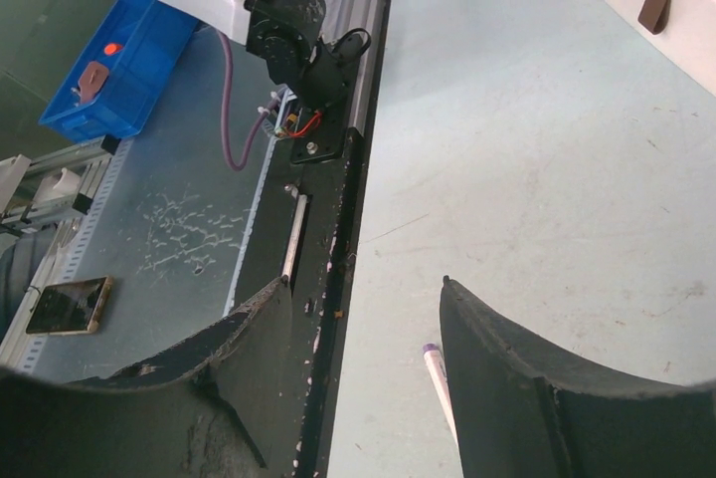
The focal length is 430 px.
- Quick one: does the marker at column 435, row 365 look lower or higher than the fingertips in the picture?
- In the picture, the marker at column 435, row 365 appears lower than the fingertips.
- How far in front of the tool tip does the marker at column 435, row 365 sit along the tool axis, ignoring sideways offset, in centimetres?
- Close to 5.1 centimetres.
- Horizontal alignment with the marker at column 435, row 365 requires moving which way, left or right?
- That's right.
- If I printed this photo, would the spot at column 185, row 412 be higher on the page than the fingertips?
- No.
